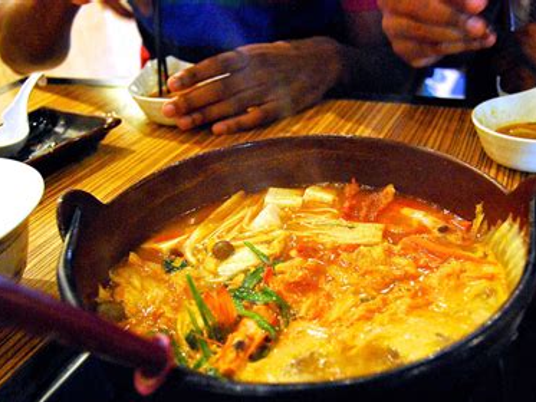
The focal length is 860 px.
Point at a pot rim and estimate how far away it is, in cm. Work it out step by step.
Location: (359, 381)
Edge pixels: (62, 282), (532, 286)
Size in pixels = √((532 - 62)² + (286 - 282)²) = 470 px
Real size ≈ 25.5 cm
Distance = focal length × real size / size in pixels = 860 × 25.5 / 470 = 46.7 cm
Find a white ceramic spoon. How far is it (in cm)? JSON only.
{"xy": [10, 125], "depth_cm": 87.2}
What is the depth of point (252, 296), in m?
0.600
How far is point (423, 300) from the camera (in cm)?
59.1
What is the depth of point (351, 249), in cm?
66.5
